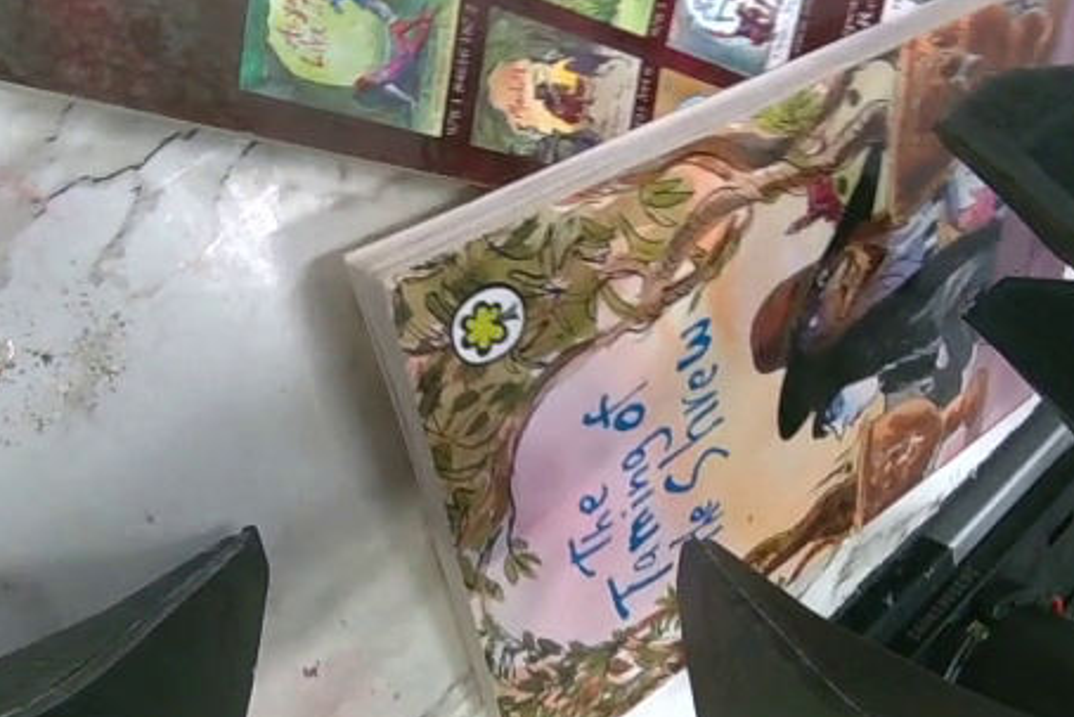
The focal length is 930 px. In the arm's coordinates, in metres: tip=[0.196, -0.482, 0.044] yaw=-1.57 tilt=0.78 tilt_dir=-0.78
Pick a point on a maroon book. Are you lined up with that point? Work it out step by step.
Maroon book: at (469, 22)
Going straight down, the gripper lands at: (434, 534)
Error right in the picture ~ 0.009 m
Error up in the picture ~ 0.080 m
Picture right, in the arm's axes = (cos(yaw), sin(yaw)) = (cos(-1.57), sin(-1.57)) = (0.001, -1.000)
Picture up, in the arm's axes = (-sin(yaw), cos(yaw)) = (1.000, 0.001)
Move = error right * picture right + error up * picture up = 0.009 * (0.001, -1.000) + 0.080 * (1.000, 0.001) = (0.080, -0.009) m
New position = tip + move = (0.196, -0.482) + (0.080, -0.009) = (0.276, -0.491) m
Distance to move = sqrt(0.080**2 + (-0.009)**2) = 0.081 m
Lined up (within 0.02 m)? 0.081 >= 0.02, so no
